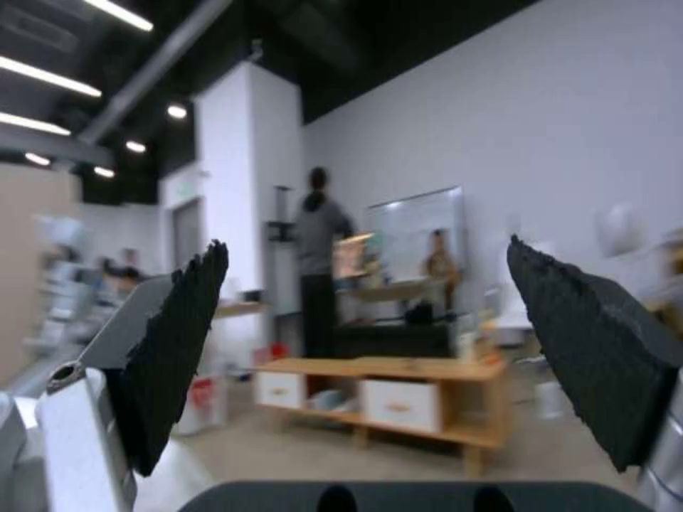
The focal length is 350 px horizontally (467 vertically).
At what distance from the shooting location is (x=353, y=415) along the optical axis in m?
2.109

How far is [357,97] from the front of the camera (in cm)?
573.6

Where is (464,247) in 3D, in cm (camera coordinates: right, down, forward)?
(165.8, -10.1, 470.0)

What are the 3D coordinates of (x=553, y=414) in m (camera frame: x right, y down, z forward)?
(1.358, 0.755, 2.210)

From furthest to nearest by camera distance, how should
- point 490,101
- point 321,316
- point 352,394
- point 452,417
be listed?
point 490,101 → point 321,316 → point 352,394 → point 452,417

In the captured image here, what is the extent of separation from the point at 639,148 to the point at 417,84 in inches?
107.47

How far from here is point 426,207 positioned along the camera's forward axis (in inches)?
195.27

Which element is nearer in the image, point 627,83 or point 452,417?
point 452,417

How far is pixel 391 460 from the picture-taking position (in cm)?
193.9

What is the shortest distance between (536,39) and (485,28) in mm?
639

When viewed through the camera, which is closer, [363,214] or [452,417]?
[452,417]

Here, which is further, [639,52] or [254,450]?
[639,52]

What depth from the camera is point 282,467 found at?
2032mm

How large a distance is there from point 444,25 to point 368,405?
436.0cm

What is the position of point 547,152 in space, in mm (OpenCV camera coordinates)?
(2484, -948, 4172)

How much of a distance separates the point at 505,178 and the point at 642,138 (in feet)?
4.443

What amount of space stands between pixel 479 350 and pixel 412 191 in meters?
3.571

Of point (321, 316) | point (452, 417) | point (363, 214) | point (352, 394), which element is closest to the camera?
point (452, 417)

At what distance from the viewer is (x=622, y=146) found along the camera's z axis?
12.256 feet

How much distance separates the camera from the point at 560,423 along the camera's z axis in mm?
2090

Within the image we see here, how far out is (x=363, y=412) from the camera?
81.72 inches

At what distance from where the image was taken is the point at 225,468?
2.147 m

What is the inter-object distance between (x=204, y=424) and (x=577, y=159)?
4.414 meters
